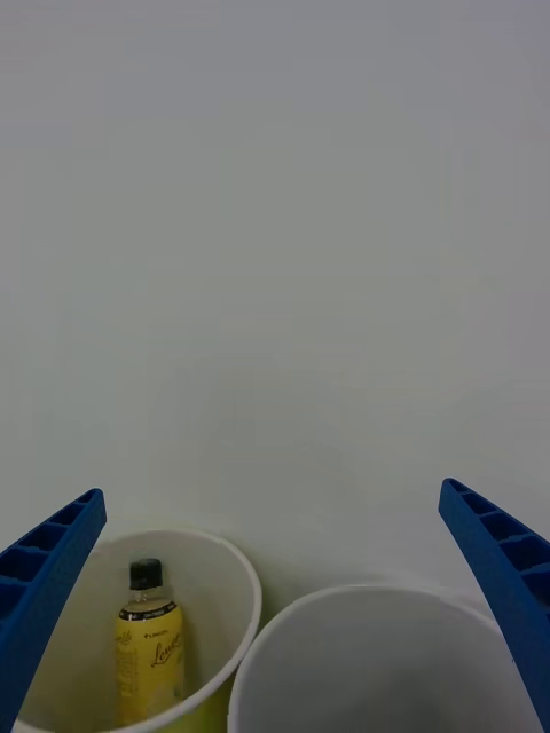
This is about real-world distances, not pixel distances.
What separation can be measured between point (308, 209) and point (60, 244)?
0.271m

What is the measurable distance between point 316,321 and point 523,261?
141 millimetres

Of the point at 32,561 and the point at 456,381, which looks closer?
the point at 32,561

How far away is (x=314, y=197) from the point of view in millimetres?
331

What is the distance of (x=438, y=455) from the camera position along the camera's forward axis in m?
0.325

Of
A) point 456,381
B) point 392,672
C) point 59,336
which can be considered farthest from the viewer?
point 59,336

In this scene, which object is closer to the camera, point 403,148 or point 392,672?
point 403,148

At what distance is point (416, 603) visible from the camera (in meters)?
0.358

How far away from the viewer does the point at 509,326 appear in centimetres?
28.4

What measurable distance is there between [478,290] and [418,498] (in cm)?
16.0

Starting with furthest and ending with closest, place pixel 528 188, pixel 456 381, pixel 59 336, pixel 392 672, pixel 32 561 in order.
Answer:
1. pixel 59 336
2. pixel 392 672
3. pixel 456 381
4. pixel 528 188
5. pixel 32 561

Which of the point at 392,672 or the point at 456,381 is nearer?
the point at 456,381

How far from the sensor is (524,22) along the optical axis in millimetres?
255

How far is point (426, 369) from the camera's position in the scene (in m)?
0.312

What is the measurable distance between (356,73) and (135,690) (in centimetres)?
50.7

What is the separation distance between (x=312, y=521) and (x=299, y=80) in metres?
0.350

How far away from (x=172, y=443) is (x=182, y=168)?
252mm

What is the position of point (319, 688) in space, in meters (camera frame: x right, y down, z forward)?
(0.038, 0.251, 0.350)

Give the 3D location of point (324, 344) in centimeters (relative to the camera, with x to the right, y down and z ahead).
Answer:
(4.1, -2.0, 34.2)

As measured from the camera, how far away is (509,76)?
264 mm

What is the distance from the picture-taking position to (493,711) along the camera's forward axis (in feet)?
1.043

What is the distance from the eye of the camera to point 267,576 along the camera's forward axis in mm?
431

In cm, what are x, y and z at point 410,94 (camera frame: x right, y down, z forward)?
(9.1, -18.0, 29.0)
